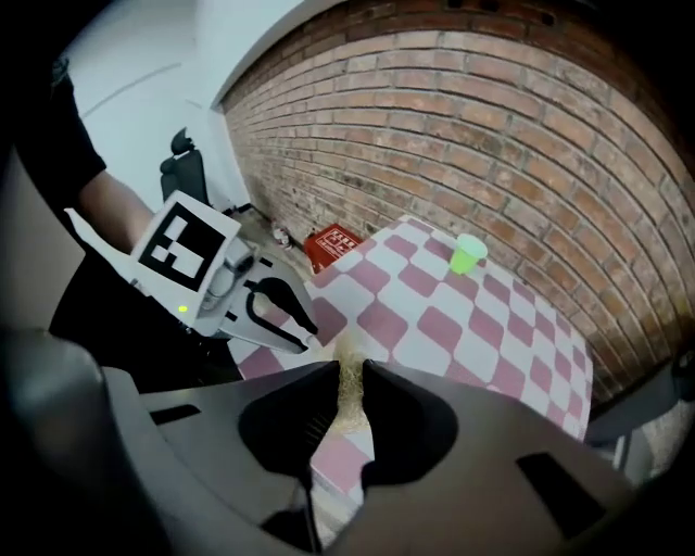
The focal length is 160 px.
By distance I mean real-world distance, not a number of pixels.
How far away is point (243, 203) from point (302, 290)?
2576mm

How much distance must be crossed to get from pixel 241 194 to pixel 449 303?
2.643 metres

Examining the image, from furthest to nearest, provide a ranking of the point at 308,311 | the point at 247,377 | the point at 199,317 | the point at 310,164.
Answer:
the point at 310,164, the point at 247,377, the point at 308,311, the point at 199,317

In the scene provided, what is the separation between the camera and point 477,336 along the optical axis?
270 mm

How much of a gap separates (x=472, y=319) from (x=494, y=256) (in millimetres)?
238

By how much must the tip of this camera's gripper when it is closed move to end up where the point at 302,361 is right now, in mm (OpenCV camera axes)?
(-73, 82, 147)

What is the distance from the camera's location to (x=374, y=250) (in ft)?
1.347

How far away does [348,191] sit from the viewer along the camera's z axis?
26.26 inches

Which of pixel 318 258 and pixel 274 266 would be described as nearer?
pixel 274 266

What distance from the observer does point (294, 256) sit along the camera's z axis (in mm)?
1502

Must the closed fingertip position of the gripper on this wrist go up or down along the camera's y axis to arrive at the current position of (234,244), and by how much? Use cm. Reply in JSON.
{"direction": "up", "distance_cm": 8.5}

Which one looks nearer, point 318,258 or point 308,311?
point 308,311

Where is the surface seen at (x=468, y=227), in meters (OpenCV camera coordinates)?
(0.340, -0.154, 0.398)

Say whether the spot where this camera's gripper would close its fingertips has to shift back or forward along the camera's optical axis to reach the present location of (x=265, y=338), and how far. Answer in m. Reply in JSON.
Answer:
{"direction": "forward", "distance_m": 0.050}

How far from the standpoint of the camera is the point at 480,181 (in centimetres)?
30.6

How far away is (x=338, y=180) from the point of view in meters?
0.666

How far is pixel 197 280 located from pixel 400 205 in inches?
22.90

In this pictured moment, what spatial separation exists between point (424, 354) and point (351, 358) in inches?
8.28

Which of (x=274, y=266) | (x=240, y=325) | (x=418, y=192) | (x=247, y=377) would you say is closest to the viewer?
(x=240, y=325)

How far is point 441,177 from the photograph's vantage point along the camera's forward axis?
1.224 feet

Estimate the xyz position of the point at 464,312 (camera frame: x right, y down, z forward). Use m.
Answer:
(0.241, 0.066, 0.302)

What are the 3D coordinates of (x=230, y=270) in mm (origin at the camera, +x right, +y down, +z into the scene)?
(-112, -9, 134)

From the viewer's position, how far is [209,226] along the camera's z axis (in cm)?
10.8

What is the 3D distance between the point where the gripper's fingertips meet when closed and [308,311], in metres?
0.097

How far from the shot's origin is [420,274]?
14.33 inches

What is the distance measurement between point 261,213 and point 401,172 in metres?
2.044

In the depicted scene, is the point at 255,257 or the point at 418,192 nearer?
the point at 255,257
